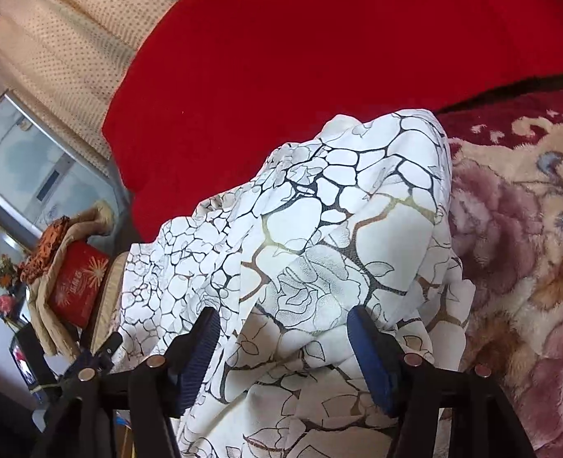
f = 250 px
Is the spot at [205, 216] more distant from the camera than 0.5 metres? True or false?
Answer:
false
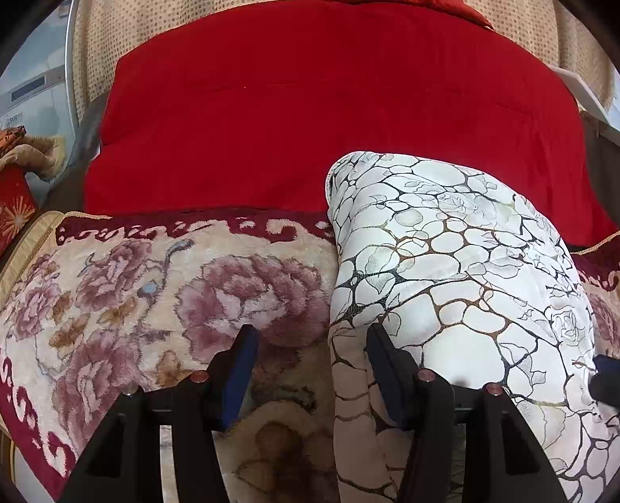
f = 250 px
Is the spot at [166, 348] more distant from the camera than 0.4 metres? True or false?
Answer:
false
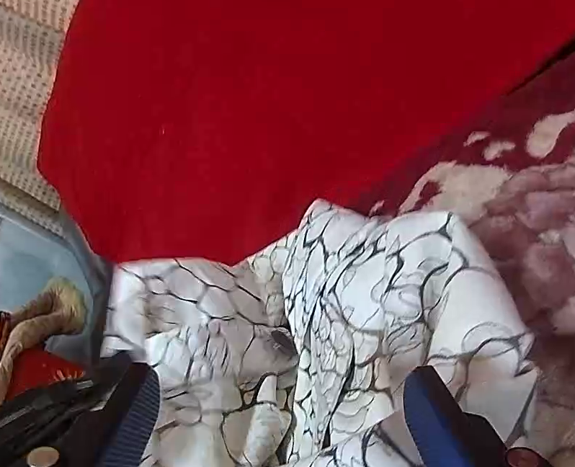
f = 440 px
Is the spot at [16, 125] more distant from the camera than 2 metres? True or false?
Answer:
false
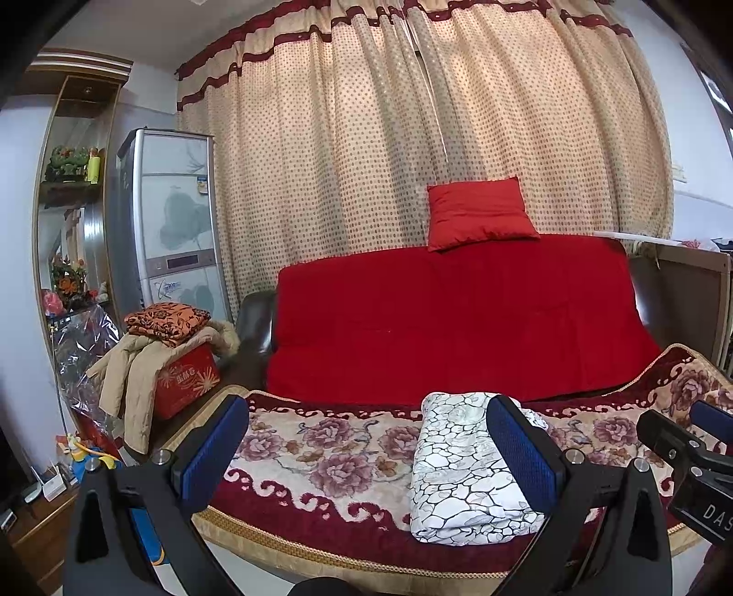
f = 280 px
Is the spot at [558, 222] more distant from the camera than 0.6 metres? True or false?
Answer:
true
